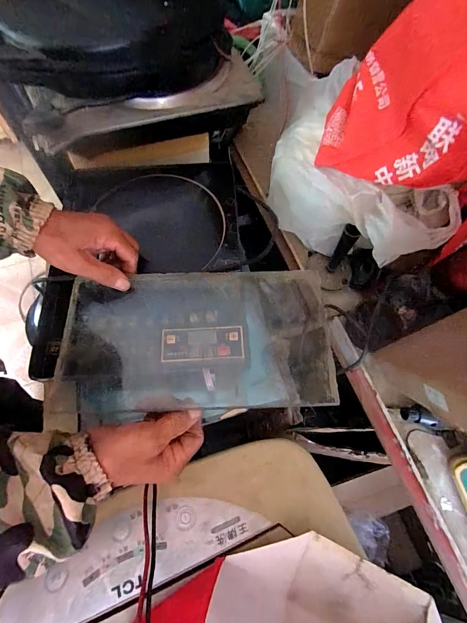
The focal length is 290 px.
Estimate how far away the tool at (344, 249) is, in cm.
49.6
